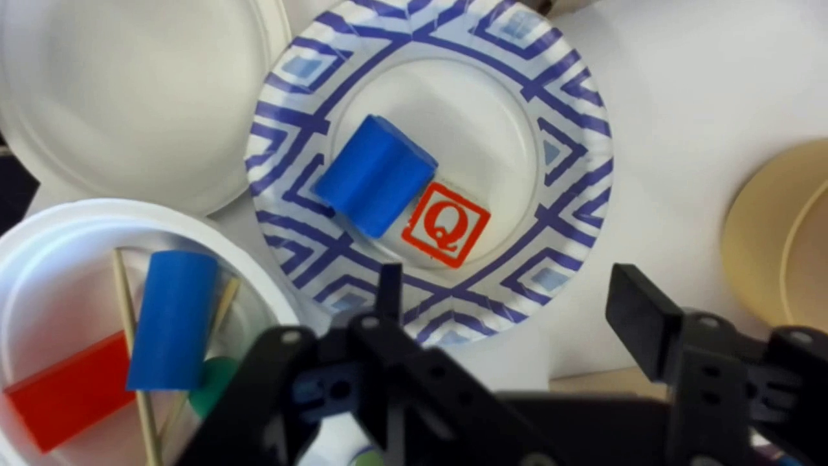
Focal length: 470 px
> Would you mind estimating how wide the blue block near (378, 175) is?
The breadth of the blue block near (378, 175) is about 1.3 inches.
